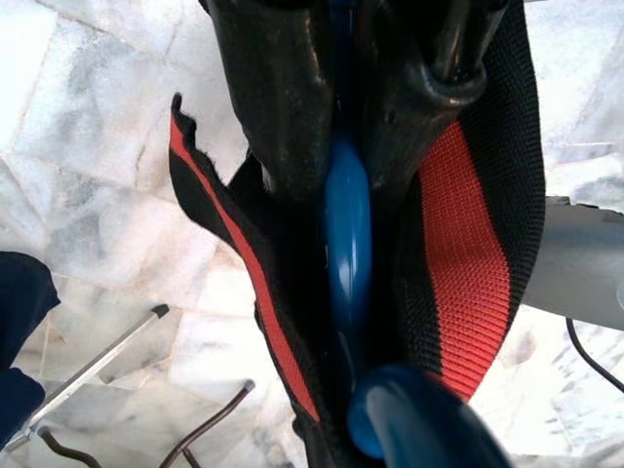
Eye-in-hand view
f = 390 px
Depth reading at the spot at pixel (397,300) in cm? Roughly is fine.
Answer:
The spot at pixel (397,300) lies at roughly 7cm from the camera.
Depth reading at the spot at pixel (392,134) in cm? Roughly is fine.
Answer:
The spot at pixel (392,134) lies at roughly 6cm from the camera.
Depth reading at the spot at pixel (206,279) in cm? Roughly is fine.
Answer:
The spot at pixel (206,279) lies at roughly 95cm from the camera.
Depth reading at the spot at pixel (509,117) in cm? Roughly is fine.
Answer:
The spot at pixel (509,117) lies at roughly 9cm from the camera.
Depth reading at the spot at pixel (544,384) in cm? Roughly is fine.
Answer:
The spot at pixel (544,384) lies at roughly 123cm from the camera.
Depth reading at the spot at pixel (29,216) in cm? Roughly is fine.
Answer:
The spot at pixel (29,216) lies at roughly 84cm from the camera.
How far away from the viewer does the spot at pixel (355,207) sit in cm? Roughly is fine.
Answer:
The spot at pixel (355,207) lies at roughly 7cm from the camera.
